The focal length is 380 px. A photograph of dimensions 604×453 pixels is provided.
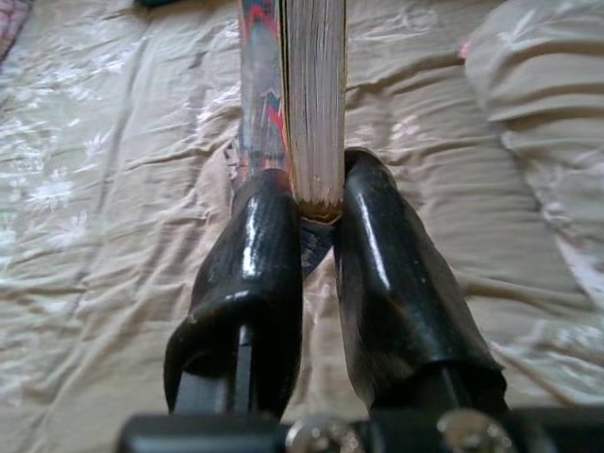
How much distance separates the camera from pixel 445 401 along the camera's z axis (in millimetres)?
64

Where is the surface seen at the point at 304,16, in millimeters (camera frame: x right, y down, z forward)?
(1, -38, 68)

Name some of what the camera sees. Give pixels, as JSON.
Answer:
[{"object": "colourful book", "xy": [300, 90]}]

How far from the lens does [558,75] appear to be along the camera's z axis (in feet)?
1.310

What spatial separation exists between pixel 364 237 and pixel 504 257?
39.1 centimetres

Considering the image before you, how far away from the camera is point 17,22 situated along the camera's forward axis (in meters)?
0.931

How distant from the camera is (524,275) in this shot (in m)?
0.380

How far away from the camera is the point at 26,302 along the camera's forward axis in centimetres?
48.2

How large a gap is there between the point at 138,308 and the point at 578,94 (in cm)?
53.4

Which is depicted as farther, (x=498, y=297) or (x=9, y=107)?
(x=9, y=107)

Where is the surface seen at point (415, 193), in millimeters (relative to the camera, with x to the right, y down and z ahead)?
(147, -37, 472)

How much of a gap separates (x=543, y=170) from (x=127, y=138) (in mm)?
610

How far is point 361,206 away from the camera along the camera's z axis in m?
0.071

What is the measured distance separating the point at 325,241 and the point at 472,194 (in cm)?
42.3

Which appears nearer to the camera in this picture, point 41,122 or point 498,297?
point 498,297

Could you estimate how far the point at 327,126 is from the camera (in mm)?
75

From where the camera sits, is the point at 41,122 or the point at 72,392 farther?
the point at 41,122

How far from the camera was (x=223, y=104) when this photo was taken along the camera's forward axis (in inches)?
25.27
